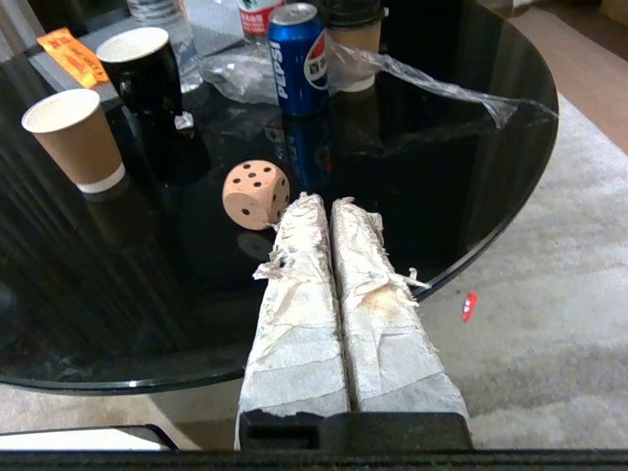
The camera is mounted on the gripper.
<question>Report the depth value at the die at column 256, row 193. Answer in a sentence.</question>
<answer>The die at column 256, row 193 is at a depth of 38 cm.</answer>
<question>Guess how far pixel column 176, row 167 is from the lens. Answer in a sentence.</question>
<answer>Looking through the camera, pixel column 176, row 167 is about 51 cm away.</answer>
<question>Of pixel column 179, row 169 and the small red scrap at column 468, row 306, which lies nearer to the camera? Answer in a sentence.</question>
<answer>Of the small red scrap at column 468, row 306 and pixel column 179, row 169, the one nearer the lens is pixel column 179, row 169.</answer>
